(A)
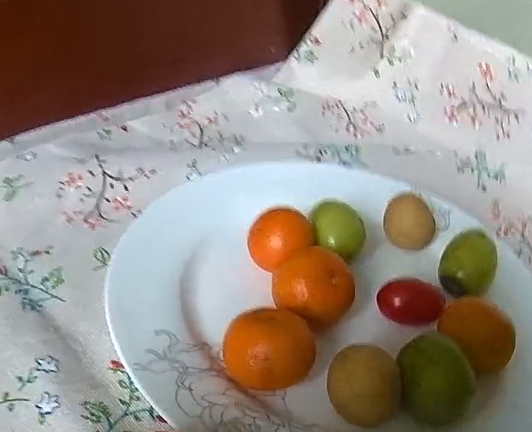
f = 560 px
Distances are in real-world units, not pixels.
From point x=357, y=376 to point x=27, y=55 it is 25 centimeters.
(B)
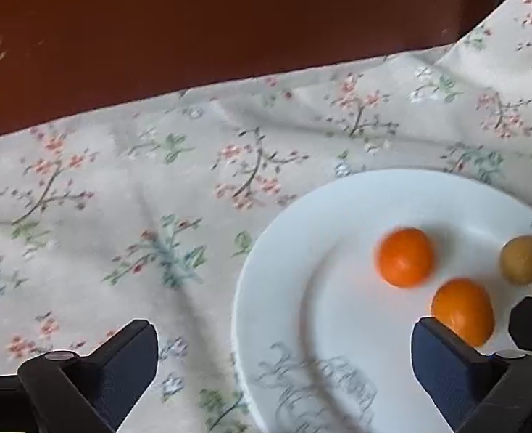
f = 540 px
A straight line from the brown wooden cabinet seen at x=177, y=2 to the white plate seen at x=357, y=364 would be 22 centimeters long.
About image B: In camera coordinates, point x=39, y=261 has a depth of 26 centimeters.
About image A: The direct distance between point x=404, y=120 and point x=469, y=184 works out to 8 centimeters.
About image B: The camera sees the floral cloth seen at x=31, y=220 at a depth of 28 centimeters.
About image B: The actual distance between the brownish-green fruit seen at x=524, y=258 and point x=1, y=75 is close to 30 centimeters.
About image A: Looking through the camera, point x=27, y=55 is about 30 centimeters away.
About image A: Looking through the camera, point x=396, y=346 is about 23 centimeters away.
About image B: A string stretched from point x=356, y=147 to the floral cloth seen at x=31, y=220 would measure 19 centimeters.
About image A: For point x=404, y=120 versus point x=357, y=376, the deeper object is point x=404, y=120.
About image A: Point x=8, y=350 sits 20 centimeters from the camera.
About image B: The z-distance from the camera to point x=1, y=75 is 28 centimeters.
